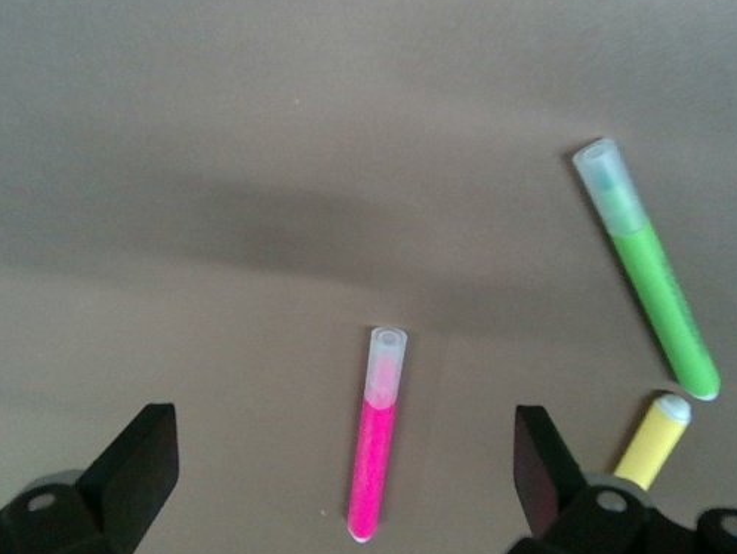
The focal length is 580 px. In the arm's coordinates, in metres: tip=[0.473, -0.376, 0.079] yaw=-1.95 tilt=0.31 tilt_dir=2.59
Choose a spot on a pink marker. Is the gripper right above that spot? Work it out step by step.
Pink marker: at (373, 440)
Where the gripper would land: (368, 288)
Error right in the image ≈ 0.000 m
Error up in the image ≈ -0.080 m
Image right, in the arm's axes = (cos(yaw), sin(yaw)) = (cos(-1.95), sin(-1.95)) = (-0.370, -0.929)
Image up, in the arm's axes = (-sin(yaw), cos(yaw)) = (0.929, -0.370)
Move = error right × image right + error up × image up = 0.000 × (-0.370, -0.929) + (-0.080) × (0.929, -0.370) = (-0.074, 0.030) m
New position = tip + move = (0.473, -0.376) + (-0.074, 0.030) = (0.399, -0.346) m
Distance to move = √((-0.074)² + 0.030²) = 0.080 m
Lined up (within 0.02 m)? 0.080 ≥ 0.02, so no
